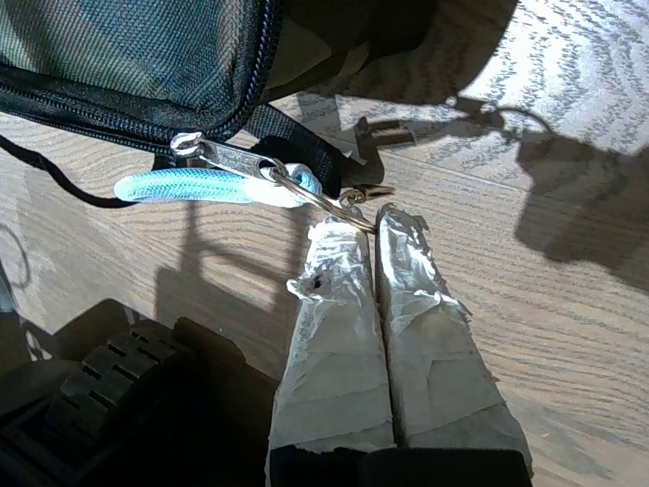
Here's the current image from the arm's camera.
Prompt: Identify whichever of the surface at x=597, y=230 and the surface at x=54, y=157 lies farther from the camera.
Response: surface at x=54, y=157

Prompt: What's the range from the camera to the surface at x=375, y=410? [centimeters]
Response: 7.1

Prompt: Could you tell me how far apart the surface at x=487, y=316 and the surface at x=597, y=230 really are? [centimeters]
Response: 8.3

